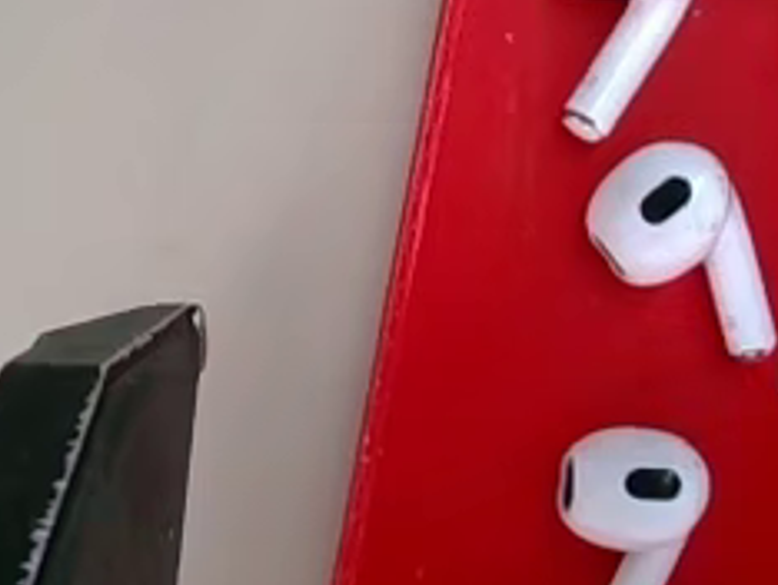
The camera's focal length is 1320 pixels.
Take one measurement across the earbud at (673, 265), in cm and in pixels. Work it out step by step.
Real size ≈ 1.7 cm
Edge pixels: (632, 285), (746, 232)
Size in the image = sqrt((746 - 632)^2 + (285 - 232)^2) = 126 px
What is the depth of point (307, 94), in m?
0.16
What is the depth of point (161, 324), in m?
0.09
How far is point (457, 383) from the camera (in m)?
0.17
